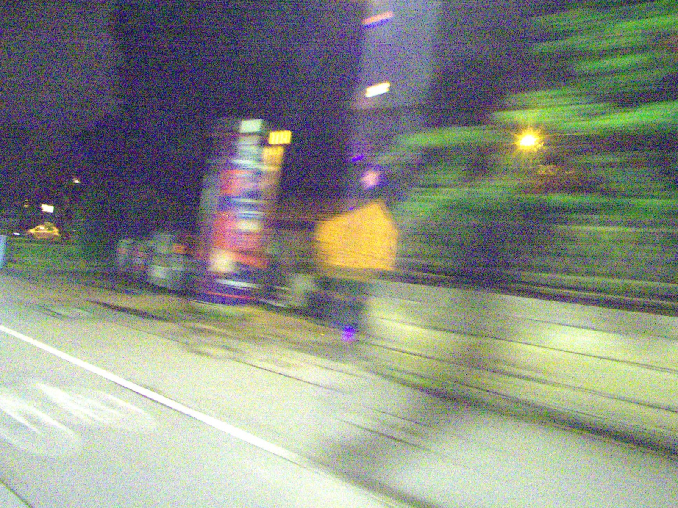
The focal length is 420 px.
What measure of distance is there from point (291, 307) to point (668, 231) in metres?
9.74

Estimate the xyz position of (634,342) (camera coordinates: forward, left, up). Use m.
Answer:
(4.39, -3.13, -0.90)

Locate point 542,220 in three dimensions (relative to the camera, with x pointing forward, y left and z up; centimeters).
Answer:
(540, -263, 42)

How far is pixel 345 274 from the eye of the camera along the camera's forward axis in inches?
520

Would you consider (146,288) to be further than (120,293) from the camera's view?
Yes

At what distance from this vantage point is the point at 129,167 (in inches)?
889

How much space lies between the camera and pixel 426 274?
242 inches

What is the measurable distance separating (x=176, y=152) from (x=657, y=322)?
663 inches

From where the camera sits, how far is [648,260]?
455 cm

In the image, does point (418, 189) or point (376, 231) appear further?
point (418, 189)

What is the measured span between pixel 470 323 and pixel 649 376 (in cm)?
189

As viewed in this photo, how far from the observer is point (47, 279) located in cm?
1256

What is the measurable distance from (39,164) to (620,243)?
5398 centimetres

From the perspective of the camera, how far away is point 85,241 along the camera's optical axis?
17.1 m

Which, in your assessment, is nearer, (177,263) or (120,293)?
(120,293)

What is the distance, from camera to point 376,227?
2.94 metres

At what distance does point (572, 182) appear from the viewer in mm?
6444

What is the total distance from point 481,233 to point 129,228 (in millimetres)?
16022

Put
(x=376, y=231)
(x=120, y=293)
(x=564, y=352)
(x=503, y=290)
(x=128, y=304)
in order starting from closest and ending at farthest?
(x=376, y=231)
(x=564, y=352)
(x=503, y=290)
(x=128, y=304)
(x=120, y=293)

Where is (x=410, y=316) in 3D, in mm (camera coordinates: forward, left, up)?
(5717, -986, -827)

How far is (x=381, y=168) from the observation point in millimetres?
2992

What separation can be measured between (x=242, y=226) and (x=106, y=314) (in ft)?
10.0

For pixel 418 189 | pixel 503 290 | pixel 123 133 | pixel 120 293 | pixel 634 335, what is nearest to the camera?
pixel 634 335
